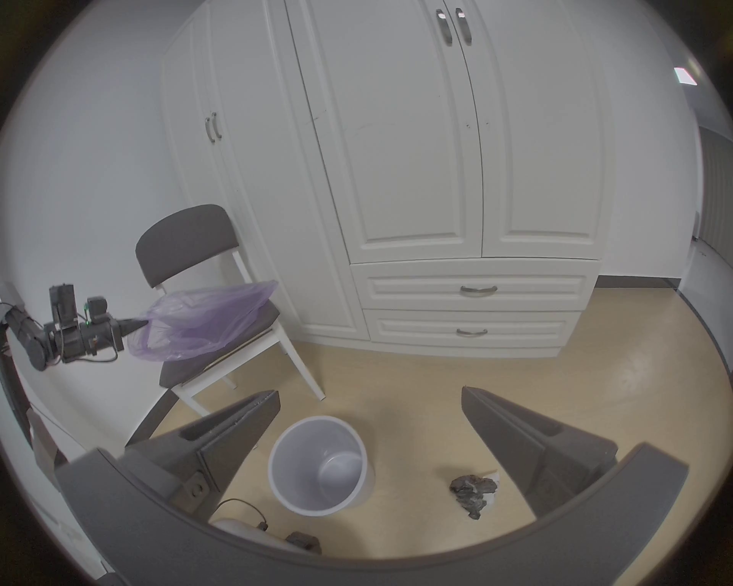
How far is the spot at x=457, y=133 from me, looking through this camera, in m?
Approx. 0.348 m.

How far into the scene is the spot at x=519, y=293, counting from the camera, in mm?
Approx. 509 mm.

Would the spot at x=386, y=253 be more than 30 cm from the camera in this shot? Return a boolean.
True

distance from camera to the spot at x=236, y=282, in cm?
Approx. 90.4 cm.

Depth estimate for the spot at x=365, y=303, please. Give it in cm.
Approx. 72.0 cm.

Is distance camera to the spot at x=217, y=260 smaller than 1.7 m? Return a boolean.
True

